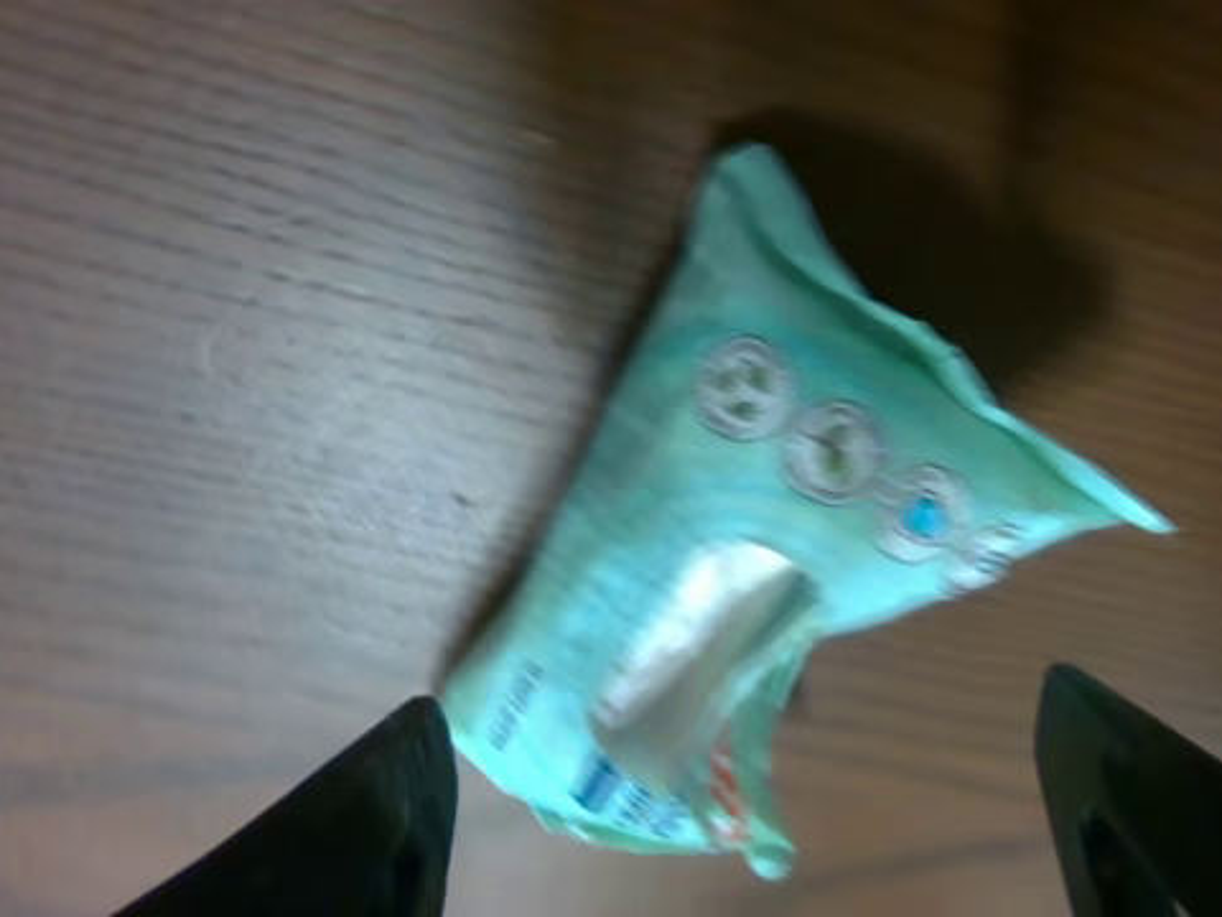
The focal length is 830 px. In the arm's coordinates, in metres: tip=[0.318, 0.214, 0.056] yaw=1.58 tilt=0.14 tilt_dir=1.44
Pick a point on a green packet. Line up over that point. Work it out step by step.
Green packet: at (818, 487)
Going straight down, the gripper lands at: (694, 603)
Gap right in the picture ~ 0.017 m
Gap up in the picture ~ 0.019 m
Picture right, in the arm's axes = (cos(yaw), sin(yaw)) = (cos(1.58), sin(1.58)) = (-0.009, 1.000)
Picture up, in the arm's axes = (-sin(yaw), cos(yaw)) = (-1.000, -0.009)
Move = gap right * picture right + gap up * picture up = 0.017 * (-0.009, 1.000) + 0.019 * (-1.000, -0.009) = (-0.019, 0.017) m
Goal = tip + move = (0.318, 0.214) + (-0.019, 0.017) = (0.299, 0.231) m
Length of the move = sqrt((-0.019)**2 + 0.017**2) = 0.025 m
Lined up before moving (within 0.02 m)? 0.025 >= 0.02, so no
